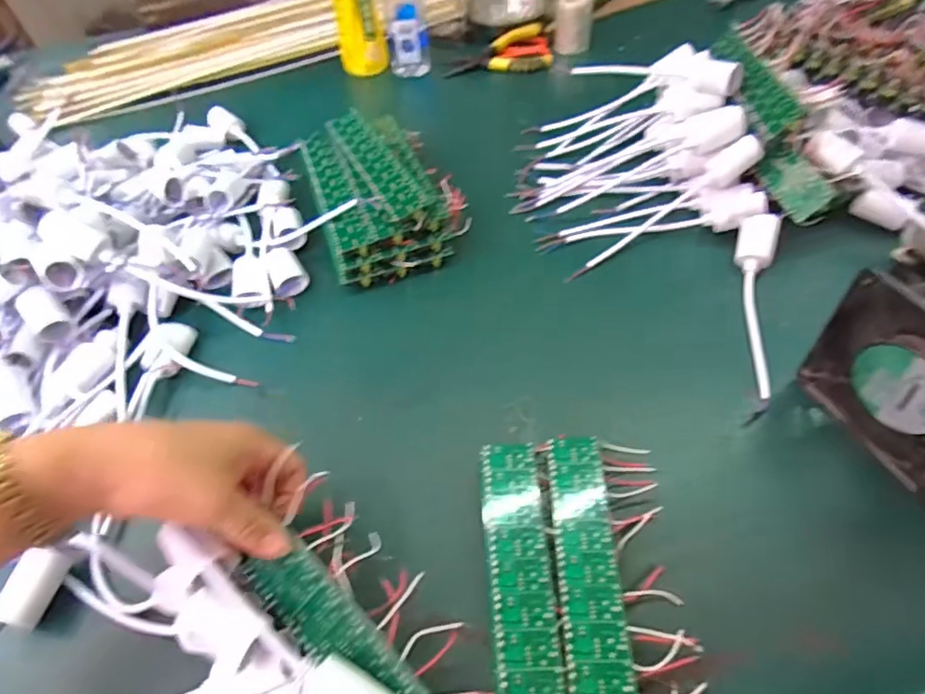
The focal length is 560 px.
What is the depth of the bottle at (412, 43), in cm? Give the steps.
Opposite edges: (406, 0), (412, 78)
True size ≈ 10.9 cm
Size in the image = sqrt((412 - 406)^2 + (78 - 0)^2) = 78 px
Depth = focal length * true size / size in the image = 560 * 10.9 / 78 = 78.3 cm
